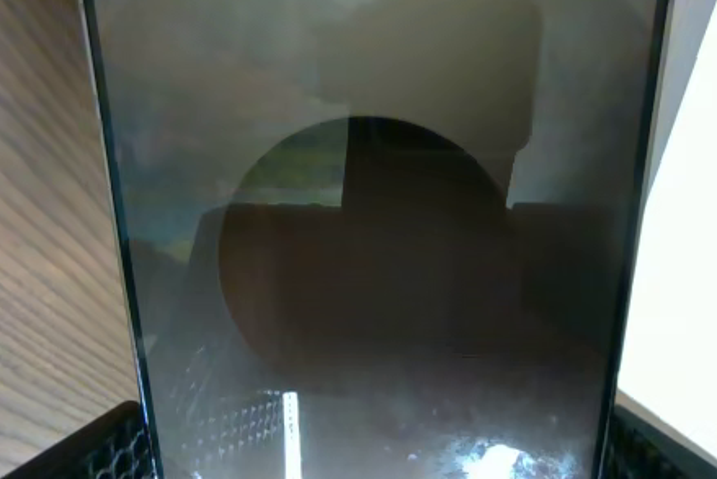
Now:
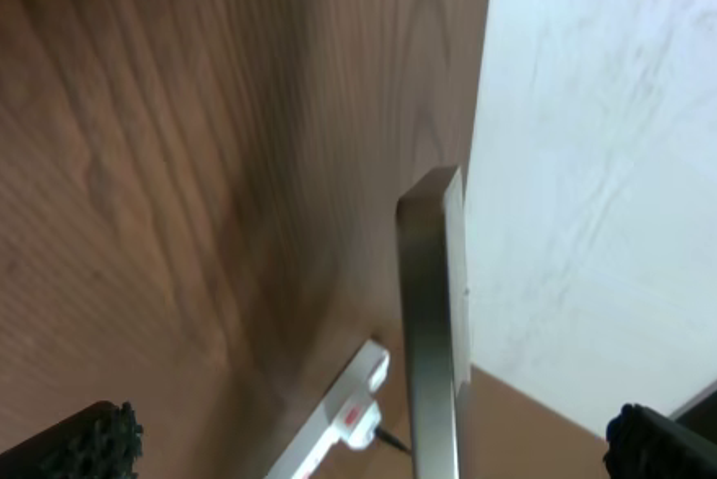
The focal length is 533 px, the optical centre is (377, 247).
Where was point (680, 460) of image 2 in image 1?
on the gripper
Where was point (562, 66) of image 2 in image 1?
out of view
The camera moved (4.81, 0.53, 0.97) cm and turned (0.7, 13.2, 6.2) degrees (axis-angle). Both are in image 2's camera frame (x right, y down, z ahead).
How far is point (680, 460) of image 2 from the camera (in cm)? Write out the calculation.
Same point in image 1: it moves with the camera, so can't triangulate
Depth: about 7.9 cm
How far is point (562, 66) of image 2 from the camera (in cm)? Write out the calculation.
Same point in image 1: out of view, so can't triangulate
Depth: about 44.9 cm
